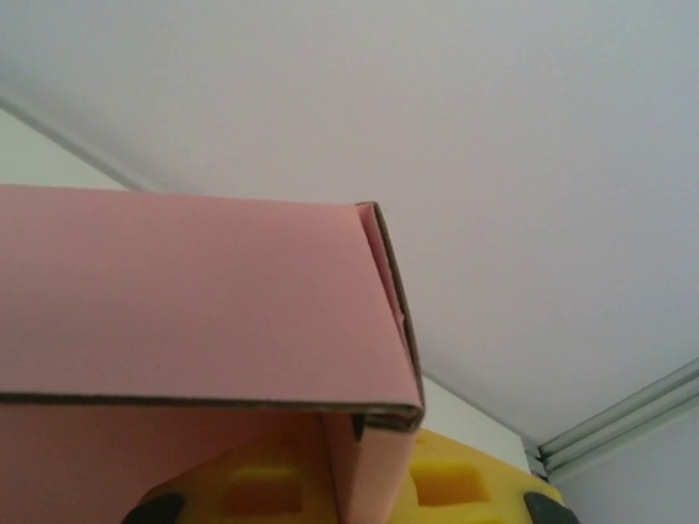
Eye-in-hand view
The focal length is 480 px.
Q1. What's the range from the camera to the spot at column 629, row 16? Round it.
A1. 39 centimeters.

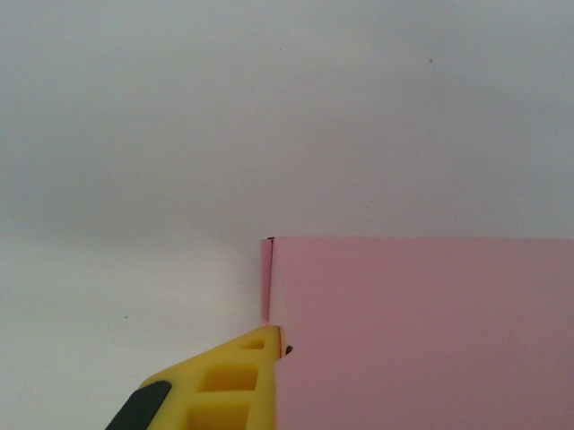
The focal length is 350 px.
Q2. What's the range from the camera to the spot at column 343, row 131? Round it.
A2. 22 centimeters.

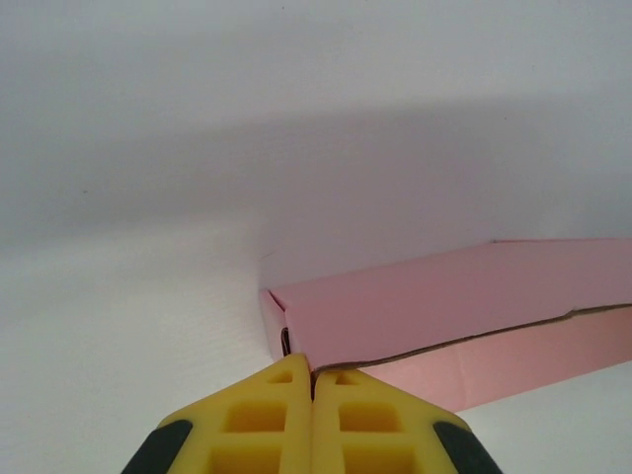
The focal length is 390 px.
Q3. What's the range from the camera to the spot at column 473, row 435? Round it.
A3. 6 centimeters.

